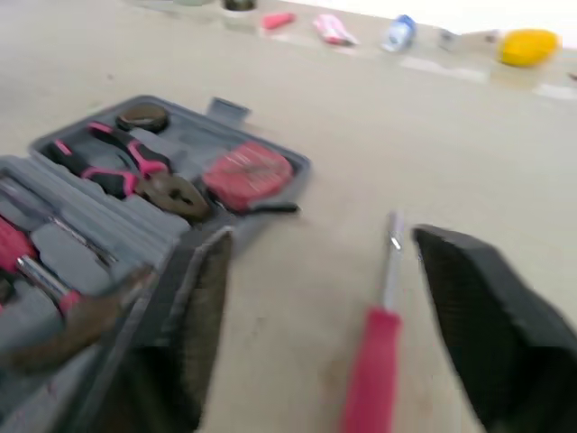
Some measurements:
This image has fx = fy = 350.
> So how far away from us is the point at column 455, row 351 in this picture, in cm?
About 7.7cm.
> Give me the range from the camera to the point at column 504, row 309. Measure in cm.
Roughly 6.2cm from the viewpoint.
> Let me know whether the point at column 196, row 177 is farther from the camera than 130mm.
Yes.
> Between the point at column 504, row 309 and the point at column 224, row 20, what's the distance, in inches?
It's about 25.3in.
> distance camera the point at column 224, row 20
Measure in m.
Looks like 0.582m.
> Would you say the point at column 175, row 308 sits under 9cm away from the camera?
Yes.
